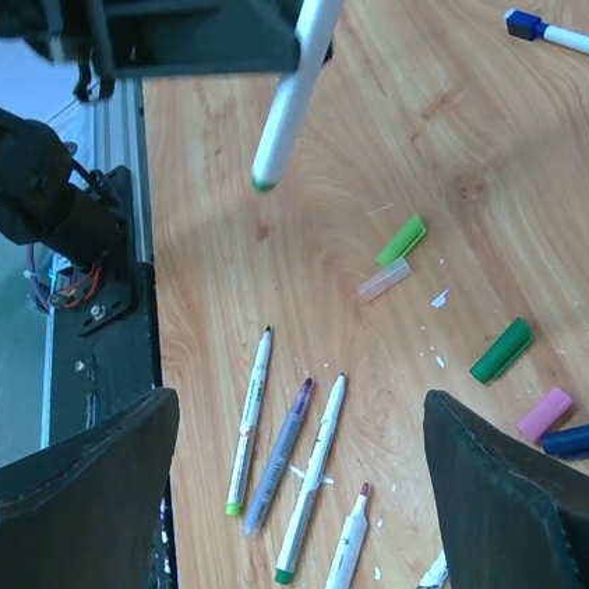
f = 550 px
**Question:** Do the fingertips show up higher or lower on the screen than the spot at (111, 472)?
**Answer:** higher

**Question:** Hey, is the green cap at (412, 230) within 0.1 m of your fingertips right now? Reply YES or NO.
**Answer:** NO

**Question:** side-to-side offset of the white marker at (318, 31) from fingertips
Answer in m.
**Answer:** right: 0.005 m

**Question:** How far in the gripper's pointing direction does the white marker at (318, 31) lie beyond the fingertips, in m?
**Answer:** 0.118 m

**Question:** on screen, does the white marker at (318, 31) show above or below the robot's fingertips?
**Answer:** above

